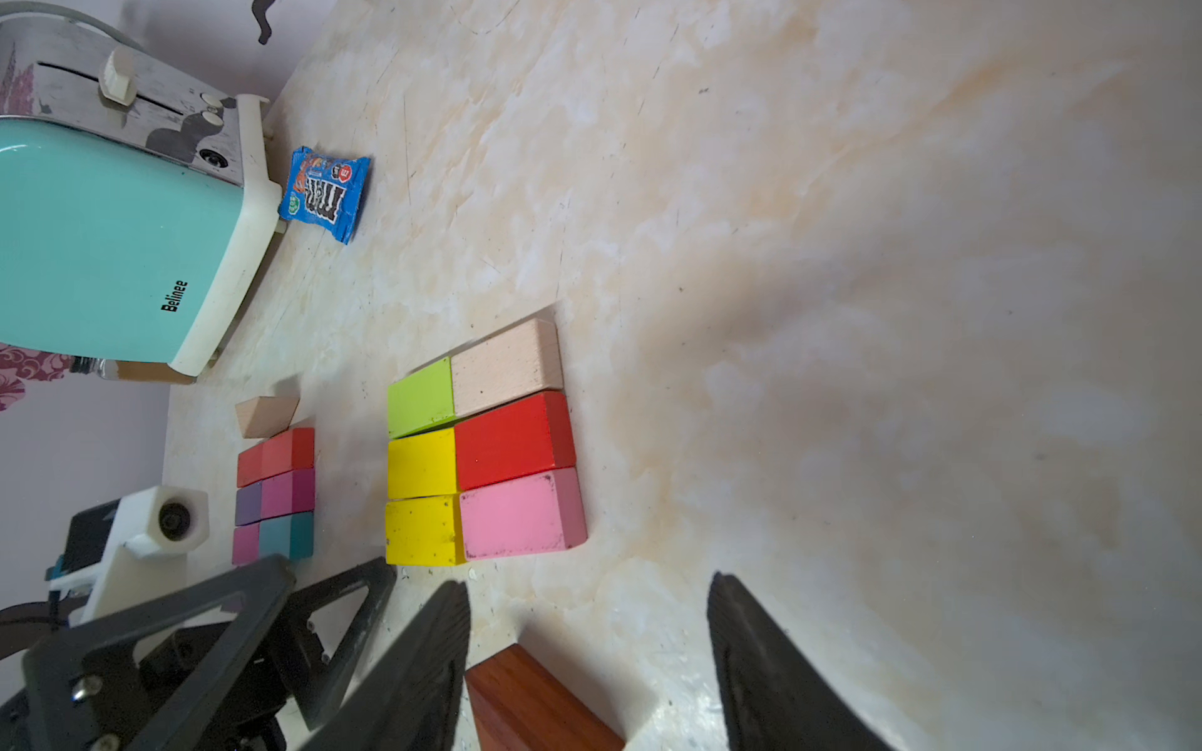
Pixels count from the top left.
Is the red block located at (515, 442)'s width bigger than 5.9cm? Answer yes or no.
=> no
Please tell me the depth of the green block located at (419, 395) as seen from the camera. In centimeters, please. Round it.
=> The depth is 23cm.
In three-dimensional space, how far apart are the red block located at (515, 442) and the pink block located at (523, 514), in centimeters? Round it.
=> The distance is about 3cm.
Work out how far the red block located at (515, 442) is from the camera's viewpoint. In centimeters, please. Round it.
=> Somewhere near 19cm.
